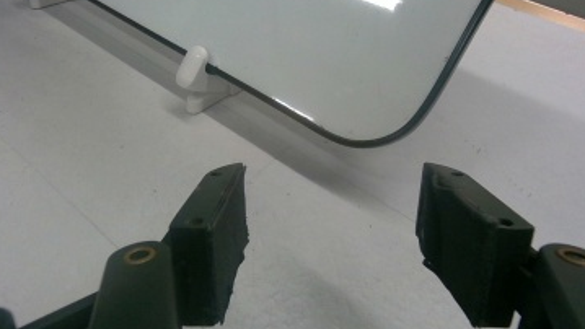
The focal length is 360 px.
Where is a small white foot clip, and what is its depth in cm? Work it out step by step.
Position in the image: (209, 88)
Opposite edges: (188, 51), (214, 102)
Span in pixels = sqrt((214 - 188)**2 + (102 - 51)**2) = 57 px
True span ~ 3.0 cm
Depth = focal length * true span / span in pixels = 360 * 3.0 / 57 = 18.9 cm
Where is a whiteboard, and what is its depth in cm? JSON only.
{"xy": [346, 44], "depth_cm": 15.4}
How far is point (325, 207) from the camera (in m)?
0.17
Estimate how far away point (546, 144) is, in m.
0.21
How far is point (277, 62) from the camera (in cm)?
16.7
